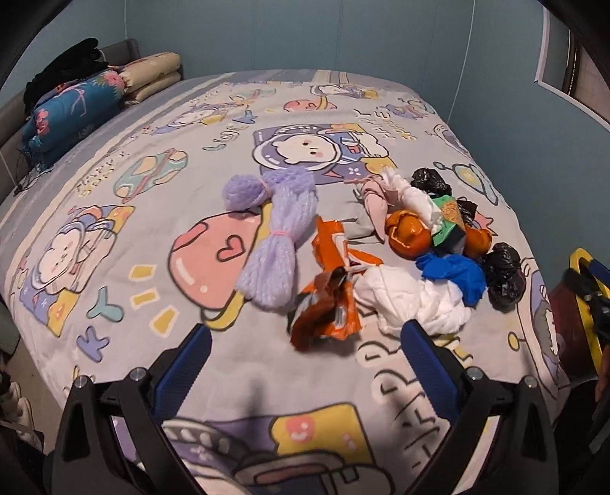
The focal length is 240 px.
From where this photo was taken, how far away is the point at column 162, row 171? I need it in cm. 37.5 cm.
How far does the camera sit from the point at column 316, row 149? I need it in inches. I'd say 16.3 in.
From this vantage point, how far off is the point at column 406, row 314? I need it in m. About 0.184 m.
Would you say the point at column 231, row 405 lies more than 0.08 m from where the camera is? Yes
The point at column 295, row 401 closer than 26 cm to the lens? Yes
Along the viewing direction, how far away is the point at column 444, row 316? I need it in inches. 7.4 in or so.
